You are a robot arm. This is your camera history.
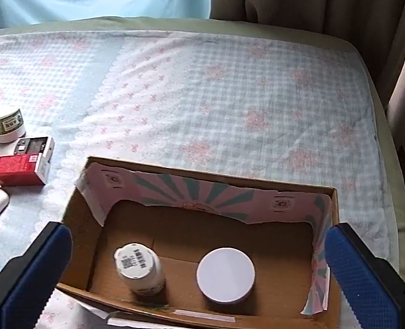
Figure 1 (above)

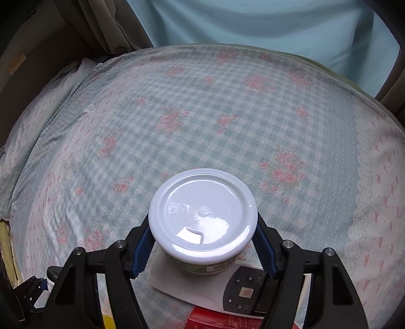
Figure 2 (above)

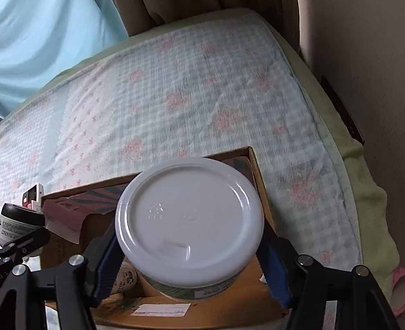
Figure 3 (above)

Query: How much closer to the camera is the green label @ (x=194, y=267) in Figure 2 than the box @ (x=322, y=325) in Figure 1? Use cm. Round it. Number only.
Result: 19
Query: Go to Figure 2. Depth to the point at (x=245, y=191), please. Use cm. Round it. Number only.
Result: 10
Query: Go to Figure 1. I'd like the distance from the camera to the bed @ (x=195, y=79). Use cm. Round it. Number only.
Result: 59
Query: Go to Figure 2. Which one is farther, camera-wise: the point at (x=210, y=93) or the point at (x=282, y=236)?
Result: point at (x=210, y=93)
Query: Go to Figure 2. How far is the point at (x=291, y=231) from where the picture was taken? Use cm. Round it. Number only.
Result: 13
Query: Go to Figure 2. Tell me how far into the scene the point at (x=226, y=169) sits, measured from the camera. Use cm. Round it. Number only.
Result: 17
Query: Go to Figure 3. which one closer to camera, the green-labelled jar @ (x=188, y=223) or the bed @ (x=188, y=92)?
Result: green-labelled jar
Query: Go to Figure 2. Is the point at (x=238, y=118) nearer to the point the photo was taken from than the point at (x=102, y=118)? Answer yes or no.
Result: Yes
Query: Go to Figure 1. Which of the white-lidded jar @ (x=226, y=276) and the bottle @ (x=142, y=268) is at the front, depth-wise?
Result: bottle
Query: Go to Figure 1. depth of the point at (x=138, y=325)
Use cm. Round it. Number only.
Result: 27
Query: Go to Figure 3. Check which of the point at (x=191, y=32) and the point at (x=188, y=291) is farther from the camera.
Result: point at (x=191, y=32)
